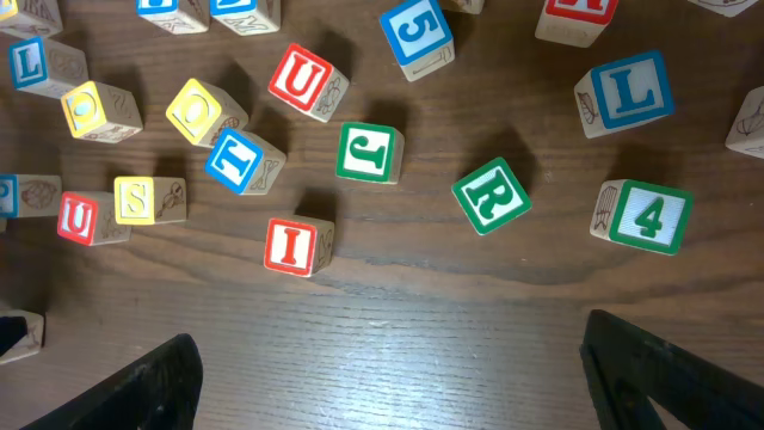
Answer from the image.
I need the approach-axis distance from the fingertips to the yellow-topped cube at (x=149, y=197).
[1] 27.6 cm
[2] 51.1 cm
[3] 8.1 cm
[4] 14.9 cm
[4] 14.9 cm
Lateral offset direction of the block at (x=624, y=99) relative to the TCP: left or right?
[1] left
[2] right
[2] right
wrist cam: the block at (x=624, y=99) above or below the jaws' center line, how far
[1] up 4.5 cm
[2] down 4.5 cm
[1] up 4.5 cm
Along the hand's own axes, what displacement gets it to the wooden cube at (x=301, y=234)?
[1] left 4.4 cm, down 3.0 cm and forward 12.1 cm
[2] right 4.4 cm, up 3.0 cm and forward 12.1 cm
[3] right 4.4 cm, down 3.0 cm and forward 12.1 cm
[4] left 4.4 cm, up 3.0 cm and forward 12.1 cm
[1] left 4.4 cm, down 3.0 cm and forward 12.1 cm
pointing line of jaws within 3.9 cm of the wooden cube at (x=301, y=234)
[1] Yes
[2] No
[2] No
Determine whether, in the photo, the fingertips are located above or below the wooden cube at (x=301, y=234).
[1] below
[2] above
[1] below
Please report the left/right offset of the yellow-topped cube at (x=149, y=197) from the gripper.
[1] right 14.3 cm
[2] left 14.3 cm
[2] left 14.3 cm
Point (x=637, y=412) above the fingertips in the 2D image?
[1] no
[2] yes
[1] no
